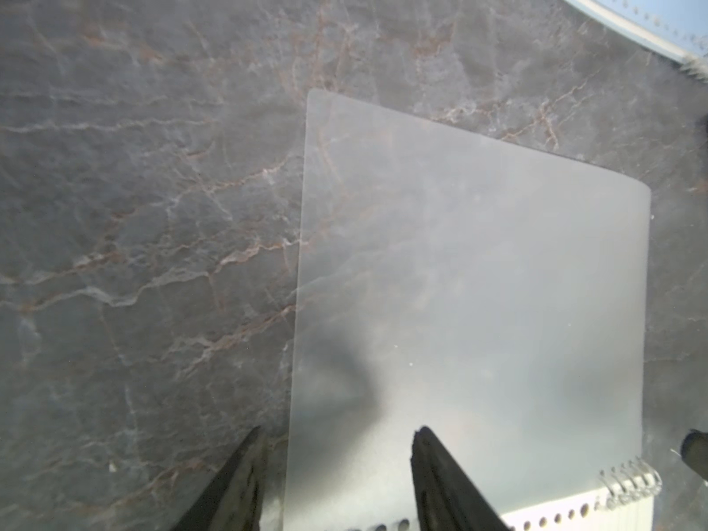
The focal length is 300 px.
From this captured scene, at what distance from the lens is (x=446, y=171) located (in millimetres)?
124

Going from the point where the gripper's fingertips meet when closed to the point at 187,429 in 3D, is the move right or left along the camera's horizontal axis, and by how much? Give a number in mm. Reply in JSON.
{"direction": "left", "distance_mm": 46}

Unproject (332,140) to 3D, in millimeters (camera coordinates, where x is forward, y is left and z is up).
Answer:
(105, 8, 41)

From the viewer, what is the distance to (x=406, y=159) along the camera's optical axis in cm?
11.7

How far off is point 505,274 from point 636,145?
12.3 centimetres

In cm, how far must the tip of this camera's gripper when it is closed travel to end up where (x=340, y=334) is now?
3.0

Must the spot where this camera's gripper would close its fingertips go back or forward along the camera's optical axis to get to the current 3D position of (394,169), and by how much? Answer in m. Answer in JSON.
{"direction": "forward", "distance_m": 0.020}

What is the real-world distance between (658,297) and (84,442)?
0.28m

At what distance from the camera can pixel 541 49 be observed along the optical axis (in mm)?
147

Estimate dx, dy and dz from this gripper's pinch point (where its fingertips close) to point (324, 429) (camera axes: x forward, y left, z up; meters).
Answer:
(0.009, 0.007, -0.002)

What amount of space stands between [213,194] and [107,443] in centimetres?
7.2

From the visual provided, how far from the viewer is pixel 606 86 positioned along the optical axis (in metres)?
0.17

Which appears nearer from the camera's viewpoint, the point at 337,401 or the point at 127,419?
the point at 127,419

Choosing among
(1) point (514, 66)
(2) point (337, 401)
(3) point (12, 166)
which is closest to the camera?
(3) point (12, 166)

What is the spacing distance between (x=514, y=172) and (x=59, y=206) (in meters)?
0.17

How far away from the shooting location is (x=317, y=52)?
0.337 ft

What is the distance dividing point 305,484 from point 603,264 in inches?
7.04

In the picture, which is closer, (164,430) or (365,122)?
(164,430)

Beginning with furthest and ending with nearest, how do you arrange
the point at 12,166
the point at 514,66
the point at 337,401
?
the point at 514,66, the point at 337,401, the point at 12,166

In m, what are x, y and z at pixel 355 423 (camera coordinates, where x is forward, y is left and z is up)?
(0.108, 0.000, -0.054)

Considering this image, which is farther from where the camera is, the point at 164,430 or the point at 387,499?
the point at 387,499

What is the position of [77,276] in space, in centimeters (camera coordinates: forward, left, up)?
(7.6, 7.4, -0.3)

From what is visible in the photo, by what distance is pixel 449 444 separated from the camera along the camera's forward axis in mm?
125

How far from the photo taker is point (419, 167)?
0.12 meters

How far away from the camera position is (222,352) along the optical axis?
0.09 meters

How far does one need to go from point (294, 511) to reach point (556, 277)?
0.487 feet

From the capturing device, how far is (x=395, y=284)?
11.5cm
